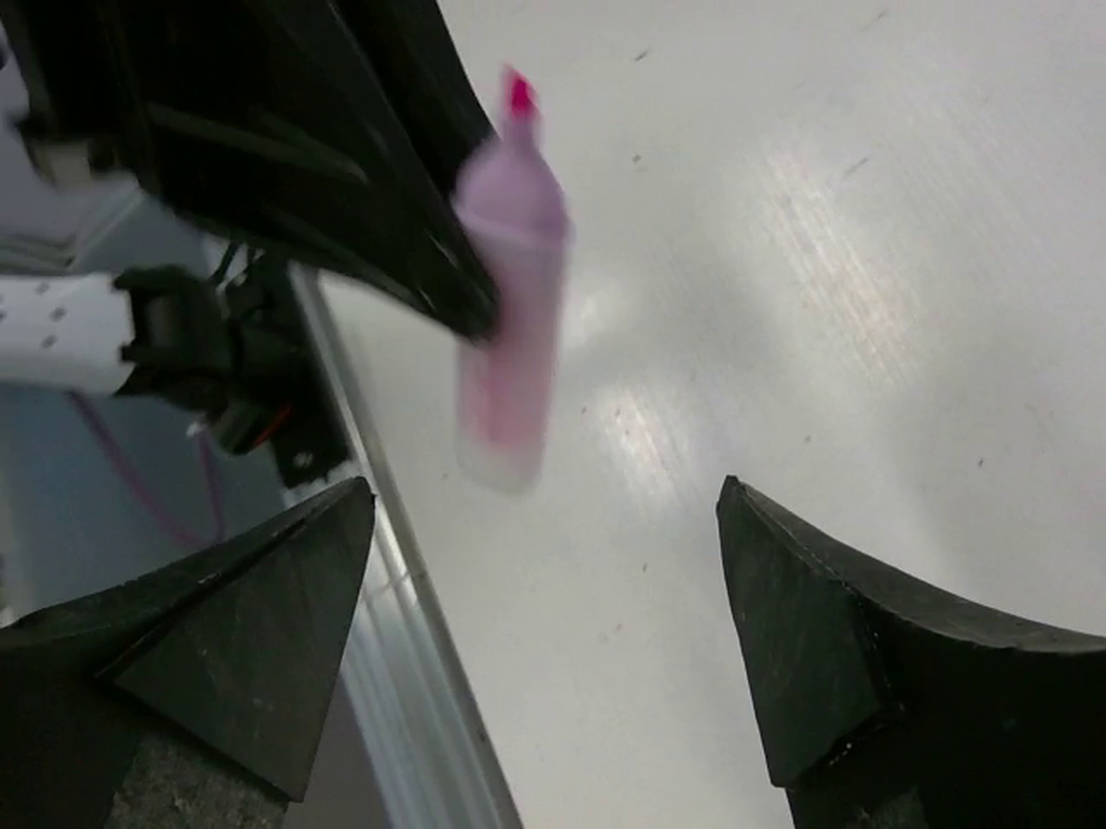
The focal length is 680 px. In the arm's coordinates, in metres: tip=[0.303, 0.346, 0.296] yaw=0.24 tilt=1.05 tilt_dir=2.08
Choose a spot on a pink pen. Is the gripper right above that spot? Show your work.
Pink pen: pixel (508, 202)
Going straight down, the gripper lands at: (765, 492)
Offset right in the image ≈ 0.011 m (measured parallel to the ground, though from here the point appears left of the landing spot)
Offset up in the image ≈ 0.052 m
Image right, in the arm's axes = (cos(yaw), sin(yaw)) = (cos(0.24), sin(0.24)) = (0.971, 0.238)
Image up, in the arm's axes = (-sin(yaw), cos(yaw)) = (-0.238, 0.971)
Move = offset right · image right + offset up · image up = 0.011 · (0.971, 0.238) + 0.052 · (-0.238, 0.971) = (-0.002, 0.053) m
New position = tip + move = (0.303, 0.346) + (-0.002, 0.053) = (0.301, 0.399) m
Length of the move = √((-0.002)² + 0.053²) = 0.053 m
Lined up (within 0.02 m)? 0.053 ≥ 0.02, so no
